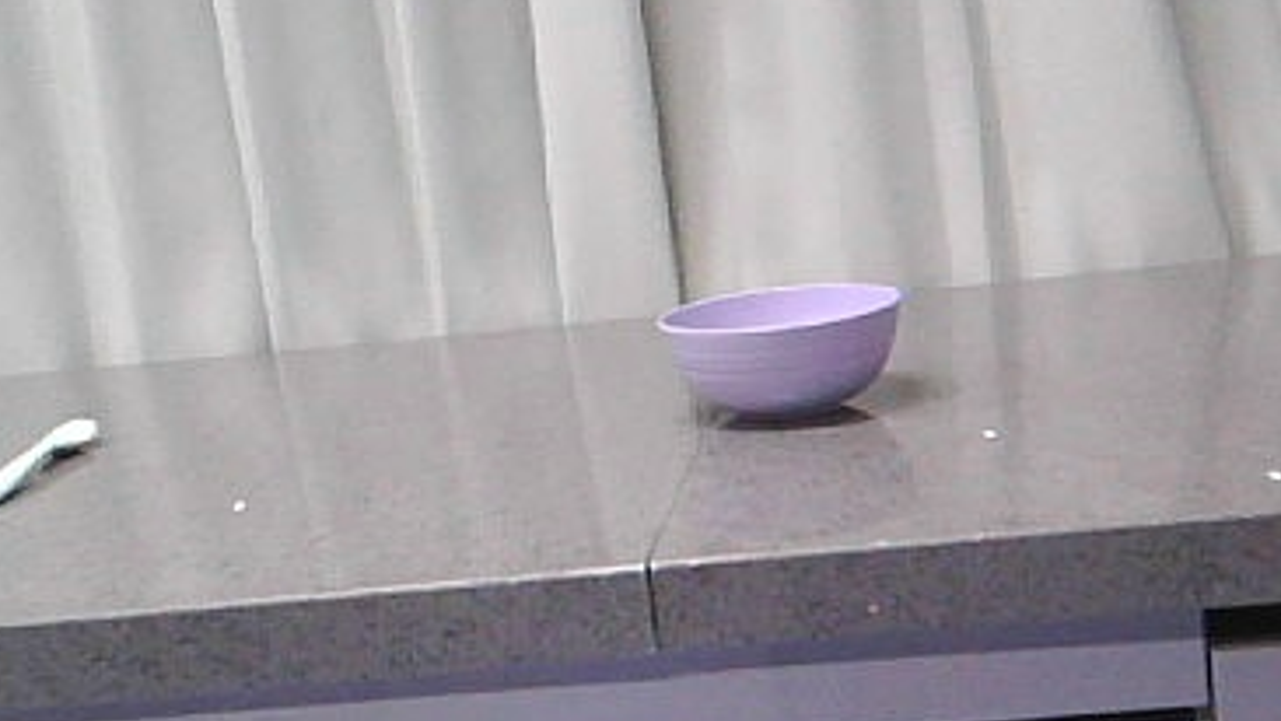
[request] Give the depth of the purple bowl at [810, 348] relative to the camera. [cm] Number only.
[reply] 91.8
